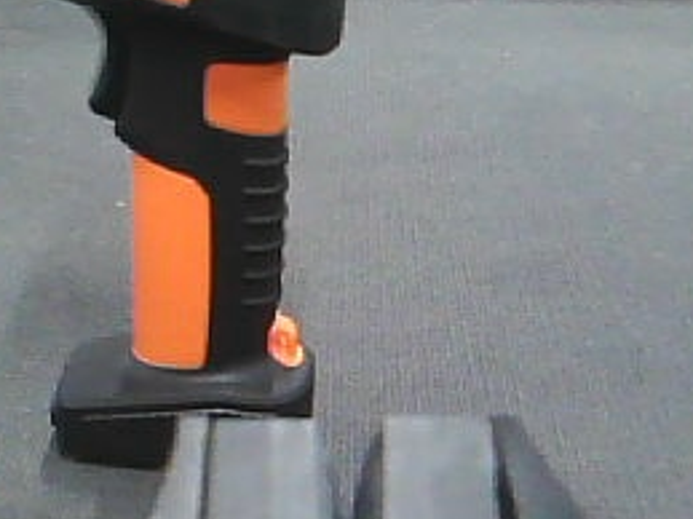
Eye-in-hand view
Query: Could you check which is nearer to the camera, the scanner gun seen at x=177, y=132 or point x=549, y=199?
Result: The scanner gun seen at x=177, y=132
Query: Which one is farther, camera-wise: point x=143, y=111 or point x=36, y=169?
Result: Point x=36, y=169
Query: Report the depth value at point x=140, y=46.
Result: 0.35 m
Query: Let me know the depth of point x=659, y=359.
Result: 0.46 m
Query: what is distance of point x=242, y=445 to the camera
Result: 0.10 m
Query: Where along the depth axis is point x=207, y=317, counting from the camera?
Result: 0.38 m
